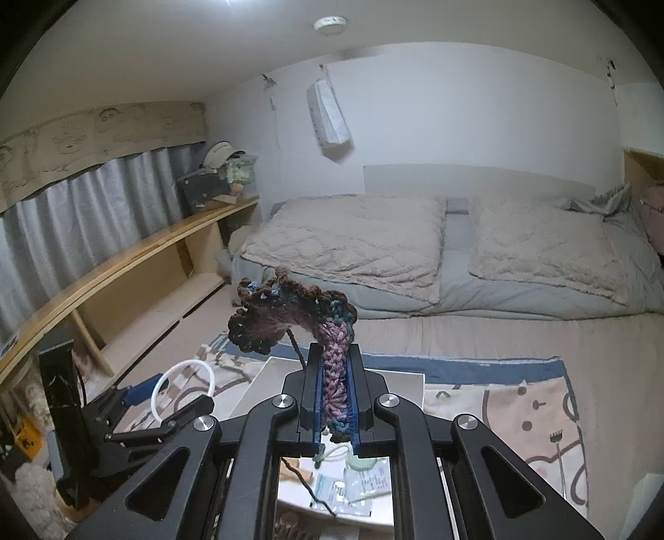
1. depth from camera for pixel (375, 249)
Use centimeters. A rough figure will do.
Pixel (375, 249) sits about 82 centimeters away.
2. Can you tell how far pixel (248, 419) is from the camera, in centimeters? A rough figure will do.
7 centimeters, roughly.
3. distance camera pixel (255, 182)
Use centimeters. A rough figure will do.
Depth: 120 centimeters.
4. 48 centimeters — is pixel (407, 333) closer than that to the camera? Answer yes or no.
no
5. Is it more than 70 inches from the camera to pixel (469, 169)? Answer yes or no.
no
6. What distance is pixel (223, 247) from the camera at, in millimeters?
1030 millimeters, roughly.
